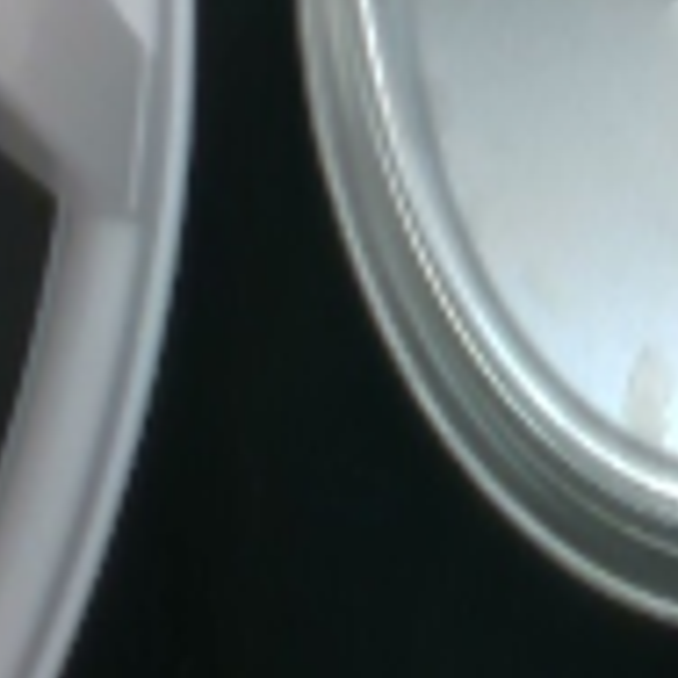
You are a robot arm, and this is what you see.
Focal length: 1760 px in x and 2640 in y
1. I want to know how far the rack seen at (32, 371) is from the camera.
About 0.307 m
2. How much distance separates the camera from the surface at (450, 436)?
About 0.316 m
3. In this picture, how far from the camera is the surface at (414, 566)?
About 0.319 m
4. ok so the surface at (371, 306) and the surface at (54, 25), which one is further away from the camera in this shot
The surface at (371, 306)
